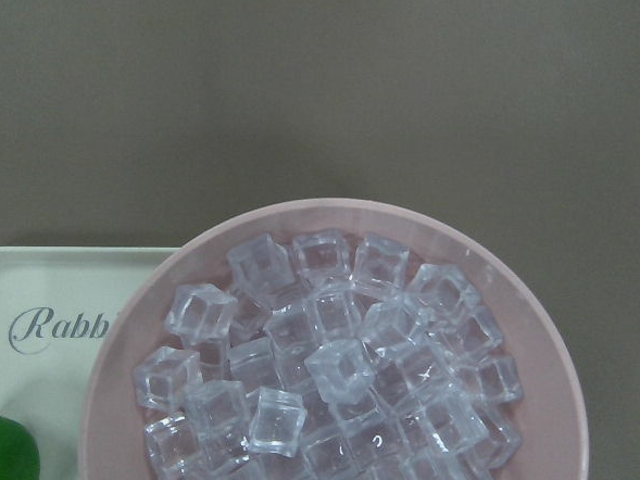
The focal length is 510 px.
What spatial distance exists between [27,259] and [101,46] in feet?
0.438

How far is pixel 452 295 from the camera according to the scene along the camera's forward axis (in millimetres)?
233

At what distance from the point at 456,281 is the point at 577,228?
12.0cm

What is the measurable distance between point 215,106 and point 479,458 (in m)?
0.235

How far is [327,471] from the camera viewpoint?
244mm

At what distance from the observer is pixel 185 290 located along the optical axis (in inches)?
8.57

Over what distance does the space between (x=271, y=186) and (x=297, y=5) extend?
0.108 metres

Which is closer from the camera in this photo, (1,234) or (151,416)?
(151,416)

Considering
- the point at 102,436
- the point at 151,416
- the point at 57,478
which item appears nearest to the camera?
the point at 102,436

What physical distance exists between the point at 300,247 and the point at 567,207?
0.563ft

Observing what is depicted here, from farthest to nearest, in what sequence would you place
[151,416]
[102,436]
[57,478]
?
[57,478] > [151,416] > [102,436]

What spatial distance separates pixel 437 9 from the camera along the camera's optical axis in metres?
0.304

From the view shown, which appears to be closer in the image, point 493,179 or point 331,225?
point 331,225

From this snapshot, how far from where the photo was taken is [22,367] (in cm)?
29.3

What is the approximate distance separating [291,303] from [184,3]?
19.3cm

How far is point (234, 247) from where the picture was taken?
0.221 m

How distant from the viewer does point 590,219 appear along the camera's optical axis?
0.997 feet

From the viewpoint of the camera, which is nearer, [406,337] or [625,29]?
[406,337]

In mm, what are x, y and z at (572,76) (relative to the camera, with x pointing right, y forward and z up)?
(150, 305, 97)

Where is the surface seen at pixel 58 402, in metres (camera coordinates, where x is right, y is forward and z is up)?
(-0.154, 0.293, -0.096)

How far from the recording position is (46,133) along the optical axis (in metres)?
0.298

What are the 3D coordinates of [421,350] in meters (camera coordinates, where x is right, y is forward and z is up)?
(0.047, 0.237, -0.052)

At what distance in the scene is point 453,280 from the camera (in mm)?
230
